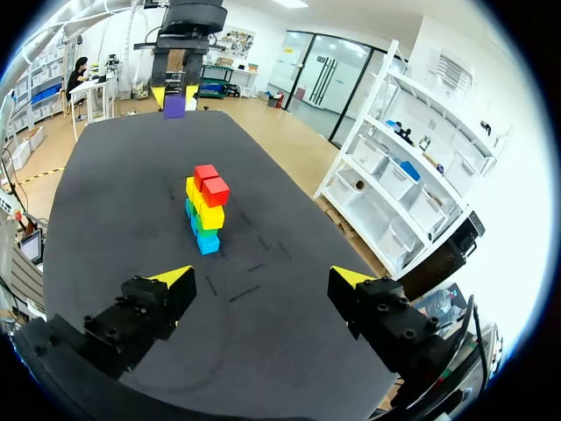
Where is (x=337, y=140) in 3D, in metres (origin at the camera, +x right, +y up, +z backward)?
(1.303, 1.201, -3.183)

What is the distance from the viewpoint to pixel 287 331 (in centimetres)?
24.6

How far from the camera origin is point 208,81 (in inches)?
129.00

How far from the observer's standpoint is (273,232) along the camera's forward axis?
15.29 inches

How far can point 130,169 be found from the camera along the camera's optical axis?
37.1cm

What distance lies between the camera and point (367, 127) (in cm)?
157.8

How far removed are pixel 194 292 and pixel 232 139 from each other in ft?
1.977

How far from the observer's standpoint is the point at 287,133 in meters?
2.880

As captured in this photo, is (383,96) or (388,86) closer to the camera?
(388,86)

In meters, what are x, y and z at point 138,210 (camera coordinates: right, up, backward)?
(-0.263, -0.011, -0.309)

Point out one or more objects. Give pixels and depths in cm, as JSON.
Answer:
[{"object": "purple cube", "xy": [174, 105], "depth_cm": 20.6}]

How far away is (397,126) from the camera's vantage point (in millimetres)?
1190

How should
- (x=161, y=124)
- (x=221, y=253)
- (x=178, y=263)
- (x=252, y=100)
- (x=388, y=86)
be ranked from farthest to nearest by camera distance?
(x=252, y=100)
(x=388, y=86)
(x=161, y=124)
(x=221, y=253)
(x=178, y=263)

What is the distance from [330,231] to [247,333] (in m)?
0.316

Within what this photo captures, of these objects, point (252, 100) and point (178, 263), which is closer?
point (178, 263)

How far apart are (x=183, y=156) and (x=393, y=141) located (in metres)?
1.767

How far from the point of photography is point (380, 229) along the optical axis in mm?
1545

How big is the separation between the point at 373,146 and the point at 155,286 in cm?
154.7
